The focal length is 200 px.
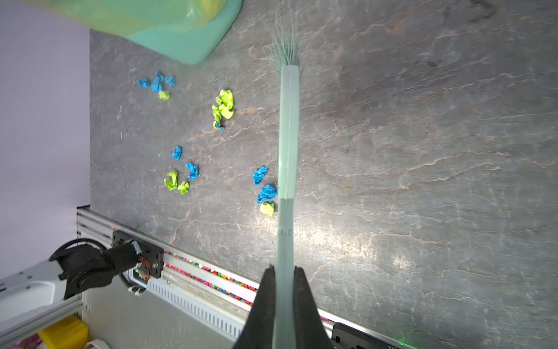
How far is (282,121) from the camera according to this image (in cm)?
9.8

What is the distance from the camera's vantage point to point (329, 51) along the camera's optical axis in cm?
29.7

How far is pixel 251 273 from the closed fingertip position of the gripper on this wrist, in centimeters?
31.6

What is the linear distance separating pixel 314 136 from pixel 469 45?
20.9 centimetres

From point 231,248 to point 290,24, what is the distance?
392mm

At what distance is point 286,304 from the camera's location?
0.254ft

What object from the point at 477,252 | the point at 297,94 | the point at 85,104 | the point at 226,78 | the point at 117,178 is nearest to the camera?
the point at 297,94

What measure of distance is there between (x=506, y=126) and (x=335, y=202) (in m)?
0.212

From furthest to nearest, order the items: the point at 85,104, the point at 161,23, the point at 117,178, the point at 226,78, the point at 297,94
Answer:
the point at 85,104, the point at 117,178, the point at 226,78, the point at 161,23, the point at 297,94

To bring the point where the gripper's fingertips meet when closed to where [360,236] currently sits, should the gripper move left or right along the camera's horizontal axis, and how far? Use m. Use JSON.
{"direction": "right", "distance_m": 0.117}

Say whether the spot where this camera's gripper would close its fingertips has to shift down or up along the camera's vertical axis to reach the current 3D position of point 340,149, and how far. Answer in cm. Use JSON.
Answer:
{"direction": "up", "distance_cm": 7.6}

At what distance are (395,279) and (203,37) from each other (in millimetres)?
467

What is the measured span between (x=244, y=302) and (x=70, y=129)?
688 millimetres

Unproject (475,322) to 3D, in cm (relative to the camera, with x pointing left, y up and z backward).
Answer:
(-23.8, -17.8, -24.1)

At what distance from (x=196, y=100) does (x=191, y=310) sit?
0.437 m

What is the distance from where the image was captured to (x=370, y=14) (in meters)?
0.272

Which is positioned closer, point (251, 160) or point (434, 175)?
point (434, 175)

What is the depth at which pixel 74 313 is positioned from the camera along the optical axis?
66.6cm

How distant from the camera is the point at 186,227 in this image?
439 millimetres

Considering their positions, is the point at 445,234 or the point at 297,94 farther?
the point at 445,234

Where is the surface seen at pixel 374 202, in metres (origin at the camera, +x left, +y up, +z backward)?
(-0.132, -0.046, -0.281)

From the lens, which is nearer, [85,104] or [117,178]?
[117,178]

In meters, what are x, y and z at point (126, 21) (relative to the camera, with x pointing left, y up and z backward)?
(0.203, 0.179, -0.254)

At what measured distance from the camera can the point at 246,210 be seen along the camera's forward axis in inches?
14.62

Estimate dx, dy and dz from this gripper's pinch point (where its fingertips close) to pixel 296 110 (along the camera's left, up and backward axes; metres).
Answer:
(-0.008, 0.078, -0.004)

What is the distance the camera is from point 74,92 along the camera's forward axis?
1.879 ft

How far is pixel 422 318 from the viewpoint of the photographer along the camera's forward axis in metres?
0.264
